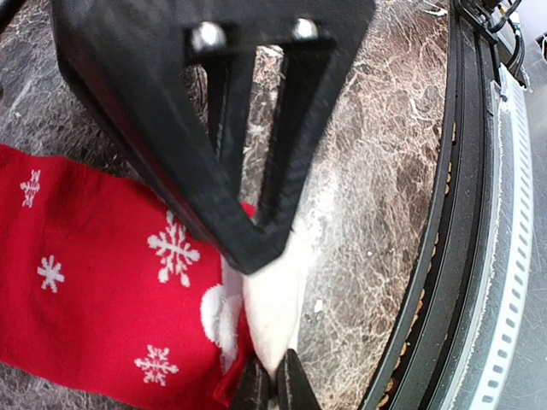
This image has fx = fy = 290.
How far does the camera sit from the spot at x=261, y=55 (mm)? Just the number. 135
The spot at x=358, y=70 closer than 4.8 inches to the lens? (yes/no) no
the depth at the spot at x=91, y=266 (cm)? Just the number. 8.4
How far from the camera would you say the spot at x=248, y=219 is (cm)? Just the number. 7.0
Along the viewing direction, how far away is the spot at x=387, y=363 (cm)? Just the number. 11.6
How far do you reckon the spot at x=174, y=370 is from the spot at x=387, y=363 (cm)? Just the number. 9.4
